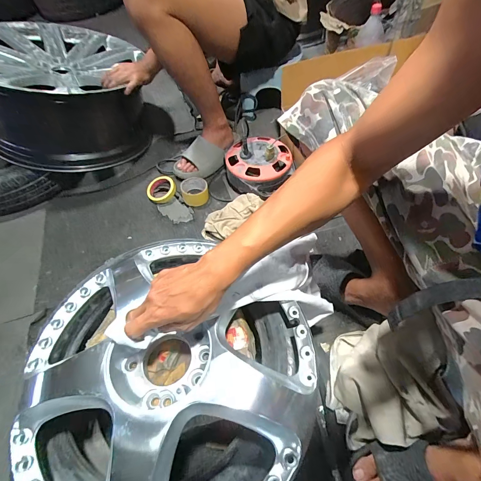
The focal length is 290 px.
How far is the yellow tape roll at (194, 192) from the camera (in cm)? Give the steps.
Endpoints: (194, 177), (194, 207)
Real span ~ 9.7 cm
Span in pixels = 207 - 177 = 30 px
Distance = focal length * real span / span in pixels = 290 * 9.7 / 30 = 93.8 cm
